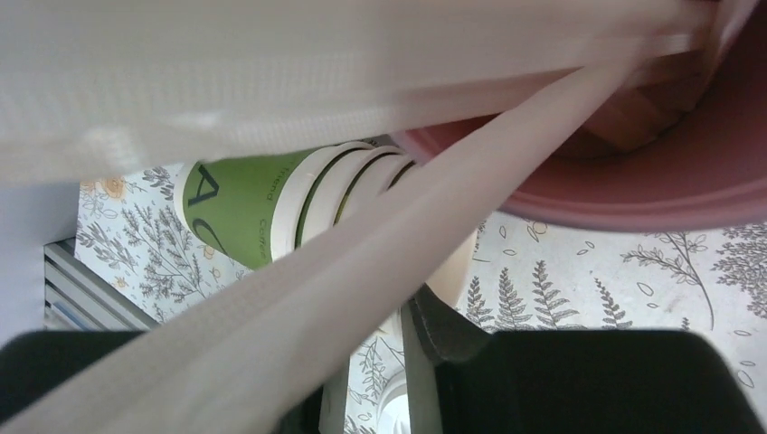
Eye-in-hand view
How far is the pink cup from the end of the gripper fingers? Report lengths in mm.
100 mm
